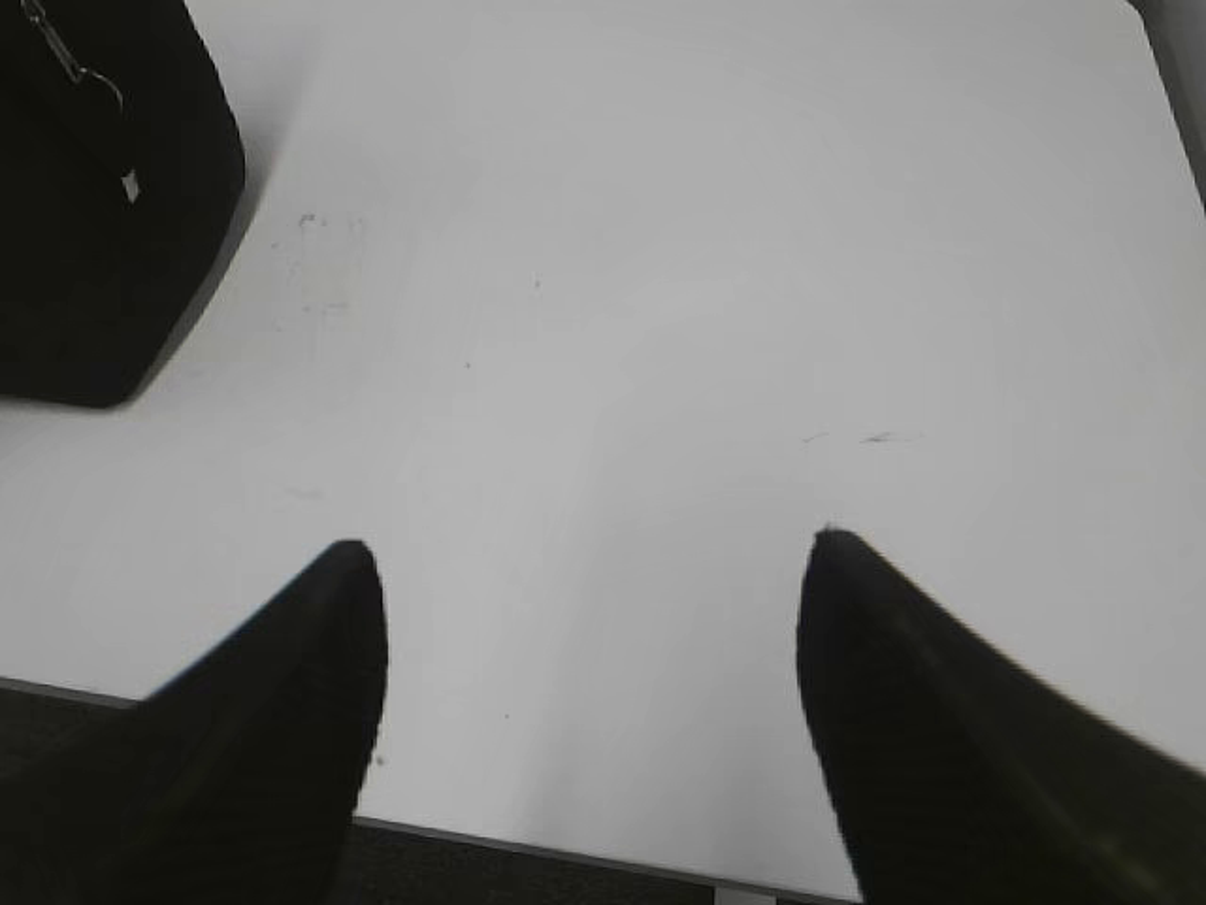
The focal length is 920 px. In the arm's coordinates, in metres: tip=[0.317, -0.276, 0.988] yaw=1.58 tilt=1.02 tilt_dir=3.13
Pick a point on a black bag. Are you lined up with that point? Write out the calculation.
Black bag: at (95, 247)
Where the gripper would land if lowered vertically: (570, 872)
Gap right in the picture ~ -0.178 m
Gap up in the picture ~ 0.206 m
Picture right, in the arm's axes = (cos(yaw), sin(yaw)) = (cos(1.58), sin(1.58)) = (-0.009, 1.000)
Picture up, in the arm's axes = (-sin(yaw), cos(yaw)) = (-1.000, -0.009)
Move = gap right * picture right + gap up * picture up = -0.178 * (-0.009, 1.000) + 0.206 * (-1.000, -0.009) = (-0.204, -0.180) m
Goal = tip + move = (0.317, -0.276) + (-0.204, -0.180) = (0.113, -0.456) m
Length of the move = sqrt((-0.204)**2 + (-0.180)**2) = 0.272 m
Lined up (within 0.02 m)? 0.272 >= 0.02, so no
